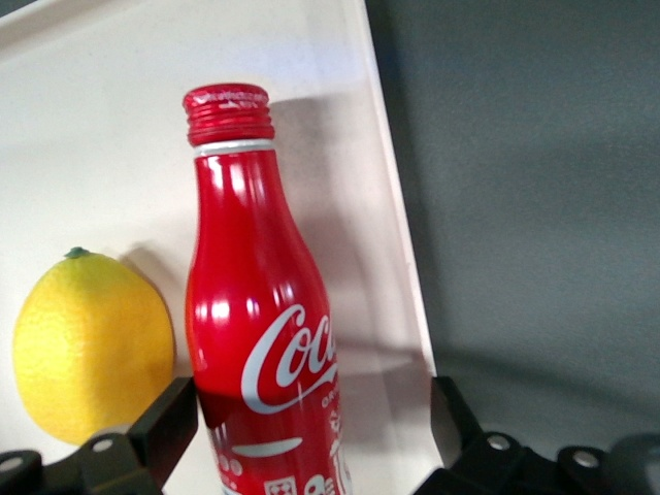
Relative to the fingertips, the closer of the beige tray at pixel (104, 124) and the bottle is the bottle.
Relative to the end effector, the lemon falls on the left.
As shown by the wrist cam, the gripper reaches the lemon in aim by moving up.
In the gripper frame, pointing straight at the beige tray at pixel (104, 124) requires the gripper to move up.
